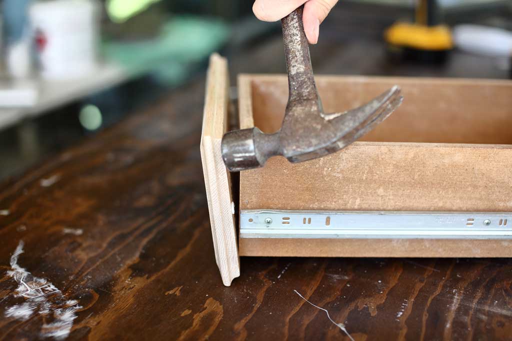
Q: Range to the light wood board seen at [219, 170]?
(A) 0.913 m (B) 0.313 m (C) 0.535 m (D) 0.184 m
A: (C) 0.535 m
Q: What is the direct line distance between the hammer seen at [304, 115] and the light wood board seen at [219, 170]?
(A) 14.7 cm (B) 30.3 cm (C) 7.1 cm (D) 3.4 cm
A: (C) 7.1 cm
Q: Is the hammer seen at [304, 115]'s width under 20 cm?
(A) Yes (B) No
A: (A) Yes
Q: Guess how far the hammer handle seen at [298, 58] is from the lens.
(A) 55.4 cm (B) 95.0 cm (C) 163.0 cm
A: (A) 55.4 cm
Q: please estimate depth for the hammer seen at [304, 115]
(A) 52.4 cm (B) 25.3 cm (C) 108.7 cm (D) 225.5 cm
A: (A) 52.4 cm
